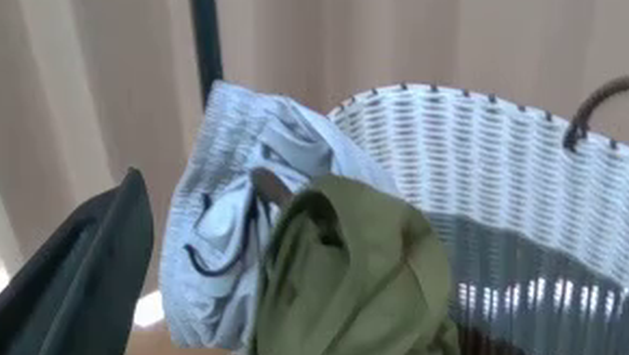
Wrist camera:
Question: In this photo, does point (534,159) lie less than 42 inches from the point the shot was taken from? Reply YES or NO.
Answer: YES

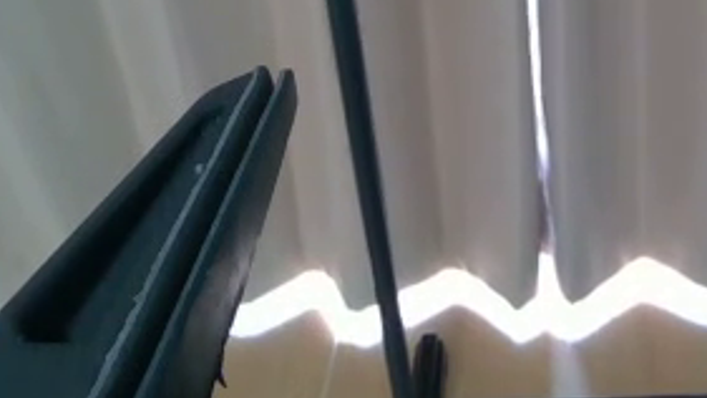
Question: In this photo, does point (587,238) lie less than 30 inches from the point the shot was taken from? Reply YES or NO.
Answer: NO

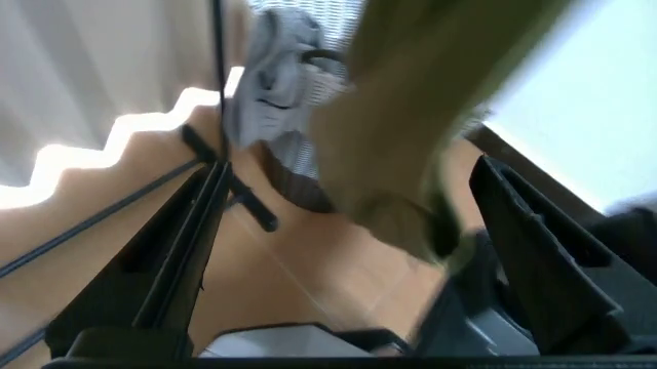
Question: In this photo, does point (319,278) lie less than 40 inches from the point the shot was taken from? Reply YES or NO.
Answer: YES

